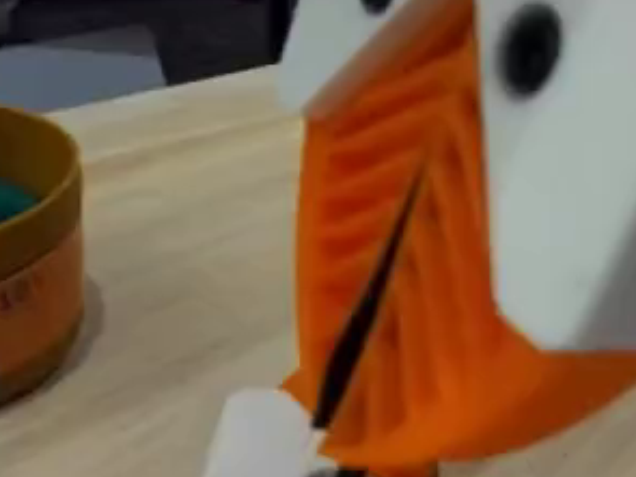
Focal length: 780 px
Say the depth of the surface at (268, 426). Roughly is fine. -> 0.14 m or so.
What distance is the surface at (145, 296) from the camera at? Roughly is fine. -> Depth: 0.46 m.
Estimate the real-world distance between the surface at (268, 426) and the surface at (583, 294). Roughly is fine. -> It's about 0.07 m.
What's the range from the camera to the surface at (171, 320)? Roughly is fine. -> It's roughly 0.44 m from the lens.
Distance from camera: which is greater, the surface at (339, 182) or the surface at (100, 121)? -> The surface at (100, 121), I'd say.
